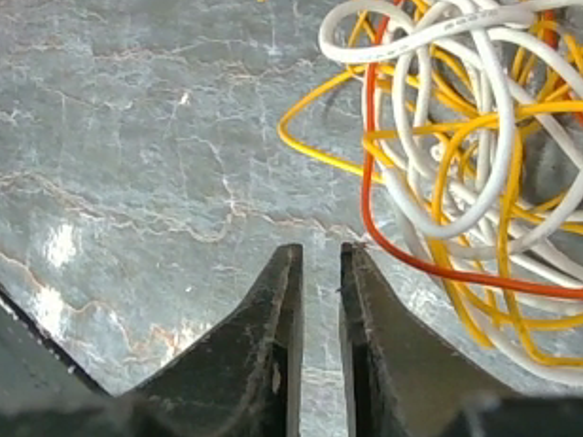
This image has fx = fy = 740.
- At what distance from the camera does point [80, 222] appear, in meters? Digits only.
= 0.297
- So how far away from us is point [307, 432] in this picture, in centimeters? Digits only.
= 24.0
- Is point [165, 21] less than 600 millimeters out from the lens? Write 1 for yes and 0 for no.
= 1
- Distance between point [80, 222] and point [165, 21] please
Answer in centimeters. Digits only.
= 9.0
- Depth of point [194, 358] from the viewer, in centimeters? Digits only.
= 9.2
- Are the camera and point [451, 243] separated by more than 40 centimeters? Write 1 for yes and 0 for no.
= 0
